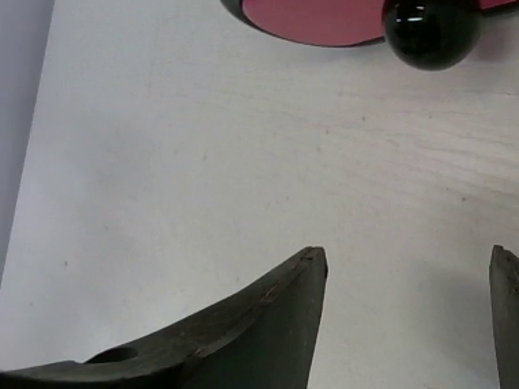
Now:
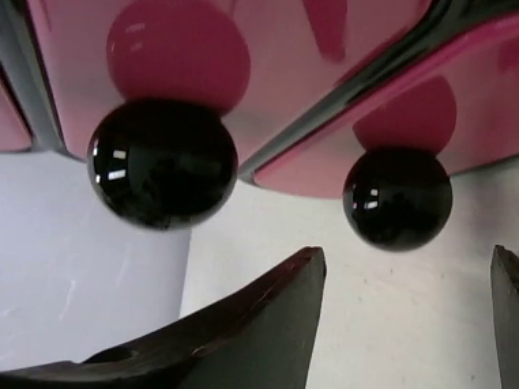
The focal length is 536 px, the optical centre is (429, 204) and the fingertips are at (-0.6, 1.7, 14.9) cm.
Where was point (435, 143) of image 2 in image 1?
out of view
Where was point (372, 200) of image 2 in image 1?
[417, 16]
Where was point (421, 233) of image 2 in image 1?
[441, 58]
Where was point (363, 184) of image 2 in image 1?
[408, 1]
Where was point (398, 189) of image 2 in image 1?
[440, 10]
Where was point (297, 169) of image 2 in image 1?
out of view
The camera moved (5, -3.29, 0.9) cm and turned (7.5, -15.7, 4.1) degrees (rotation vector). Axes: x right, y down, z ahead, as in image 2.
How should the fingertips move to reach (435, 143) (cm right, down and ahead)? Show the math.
Same point in image 1: out of view, so can't triangulate
Depth ≈ 13.7 cm
Right of the camera = (x - centre x) * depth / focal length = (435 - 429) * 13.7 / 536 = 0.2 cm
Down from the camera = (y - centre y) * depth / focal length = (143 - 204) * 13.7 / 536 = -1.6 cm
Offset = (right, down, depth) - fingertips = (0.2, -1.6, 13.7) - (-0.6, 1.7, 14.9) = (0.8, -3.3, -1.2) cm
Would the fingertips close on that exact spot? no
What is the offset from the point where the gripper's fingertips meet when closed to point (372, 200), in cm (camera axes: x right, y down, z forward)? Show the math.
Same point in image 1: (417, 16)
Lens distortion: small
Corrected for the turn = (417, 16) rotated by (-7.5, 15.7, -4.1) degrees = (553, 84)
Parallax in x = 553 - 372 = 181 px
Pixels from centre = 553 - 429 = 124 px
Depth = (focal length * move right - pixels from centre * move ahead) / parallax = (536 * 5 - 124 * 0.9) / 181 = (2680 - 111.6) / 181 = 2568.4 / 181 = 14.2 cm
Right of the camera = (x - centre x) * depth / focal length = (372 - 429) * 14.2 / 536 = -1.5 cm
Down from the camera = (y - centre y) * depth / focal length = (200 - 204) * 14.2 / 536 = -0.1 cm
Offset = (right, down, depth) - fingertips = (-1.5, -0.1, 14.2) - (-0.6, 1.7, 14.9) = (-0.9, -1.8, -0.7) cm
Would the fingertips close on that exact spot? maybe
